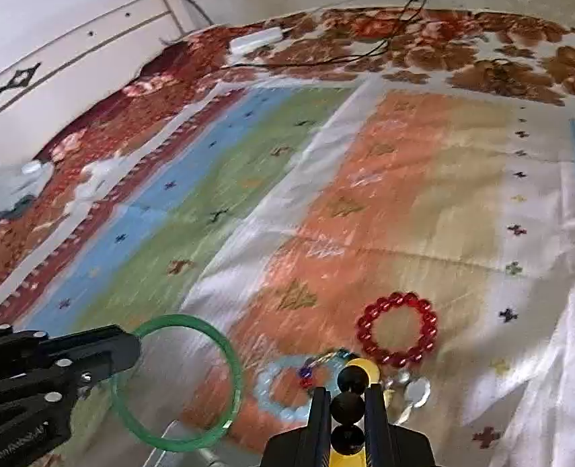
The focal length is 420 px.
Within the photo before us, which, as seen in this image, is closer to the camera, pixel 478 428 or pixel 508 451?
pixel 508 451

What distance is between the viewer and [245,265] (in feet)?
1.40

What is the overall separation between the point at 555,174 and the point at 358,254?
0.29m

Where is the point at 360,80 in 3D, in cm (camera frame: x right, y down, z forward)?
(13.1, -30.2, 76.0)

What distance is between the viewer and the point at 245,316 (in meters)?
0.38

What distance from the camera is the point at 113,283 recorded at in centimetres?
45.2

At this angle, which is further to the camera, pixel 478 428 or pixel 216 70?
pixel 216 70

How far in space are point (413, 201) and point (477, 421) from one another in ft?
0.88

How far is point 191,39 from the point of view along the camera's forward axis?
112.1cm

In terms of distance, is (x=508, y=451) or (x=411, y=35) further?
(x=411, y=35)

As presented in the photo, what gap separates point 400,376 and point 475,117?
465 millimetres

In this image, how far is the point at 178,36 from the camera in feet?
4.00

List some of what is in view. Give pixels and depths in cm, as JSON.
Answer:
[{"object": "white headboard", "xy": [72, 58], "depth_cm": 96.0}]

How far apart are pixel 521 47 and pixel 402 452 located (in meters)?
0.94

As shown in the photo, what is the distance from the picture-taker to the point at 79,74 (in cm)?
97.8

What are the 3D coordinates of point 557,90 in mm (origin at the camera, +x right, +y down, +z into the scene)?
(489, -298, 633)

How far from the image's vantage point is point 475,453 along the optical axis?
229 mm

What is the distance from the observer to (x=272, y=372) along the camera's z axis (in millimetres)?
319
